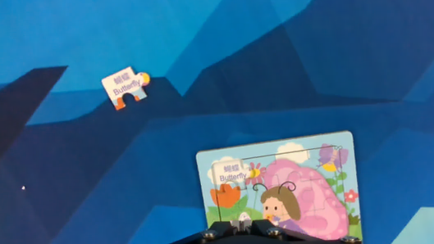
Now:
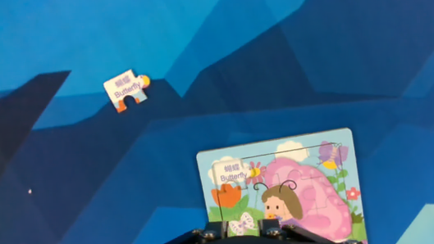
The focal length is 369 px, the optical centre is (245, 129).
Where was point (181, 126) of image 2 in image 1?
[181, 125]
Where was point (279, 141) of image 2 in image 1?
[280, 142]
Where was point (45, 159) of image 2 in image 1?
[40, 156]
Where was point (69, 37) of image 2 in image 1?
[66, 31]
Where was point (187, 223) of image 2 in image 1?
[184, 223]
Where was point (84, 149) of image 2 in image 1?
[80, 146]
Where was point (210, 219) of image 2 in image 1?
[208, 219]
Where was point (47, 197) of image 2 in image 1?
[41, 195]
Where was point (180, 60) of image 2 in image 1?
[182, 58]
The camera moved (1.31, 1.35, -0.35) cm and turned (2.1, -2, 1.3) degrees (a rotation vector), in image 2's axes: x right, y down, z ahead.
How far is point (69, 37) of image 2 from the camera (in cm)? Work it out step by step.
Same point in image 1: (66, 31)
Lens distortion: small
Without the rotation = (66, 31) rotated by (-2.1, 2, -1.3) degrees = (81, 51)
Parallax in y = 51 − 37 = 14 px
Pixels from centre = 51 − 129 = -78 px
Depth = (focal length × move down − pixels from centre × move ahead) ÷ parallax = (369 × 1.35 − (-78) × (-0.35)) ÷ 14 = (498.15 − 27.3) ÷ 14 = 470.85 ÷ 14 = 33.6 cm
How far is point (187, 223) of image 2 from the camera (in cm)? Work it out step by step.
Same point in image 1: (184, 223)
Lens distortion: small
Without the rotation = (184, 223) rotated by (-2.1, 2, -1.3) degrees = (199, 238)
Parallax in y = 238 − 223 = 15 px
Pixels from centre = 238 − 129 = 109 px
Depth = (focal length × move down − pixels from centre × move ahead) ÷ parallax = (369 × 1.35 − 109 × (-0.35)) ÷ 15 = (498.15 − (-38.15)) ÷ 15 = 536.3 ÷ 15 = 35.8 cm
